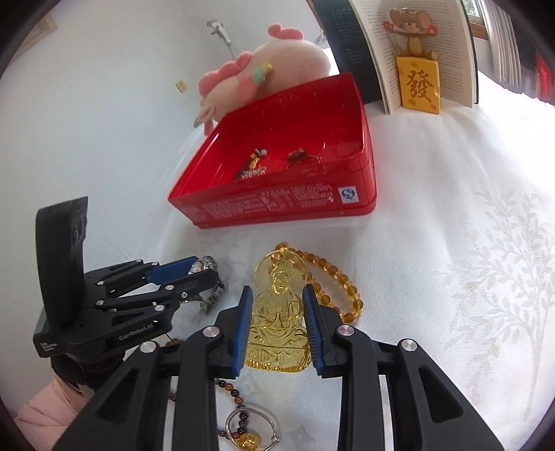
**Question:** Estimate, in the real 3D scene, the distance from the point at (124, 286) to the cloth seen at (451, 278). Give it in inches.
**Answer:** 11.3 inches

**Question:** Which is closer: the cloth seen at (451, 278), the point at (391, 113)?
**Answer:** Looks like the cloth seen at (451, 278).

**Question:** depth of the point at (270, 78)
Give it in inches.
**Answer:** Roughly 12.2 inches.

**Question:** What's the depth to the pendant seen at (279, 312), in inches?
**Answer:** Around 4.7 inches.

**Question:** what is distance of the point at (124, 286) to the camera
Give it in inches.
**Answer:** Around 6.4 inches.

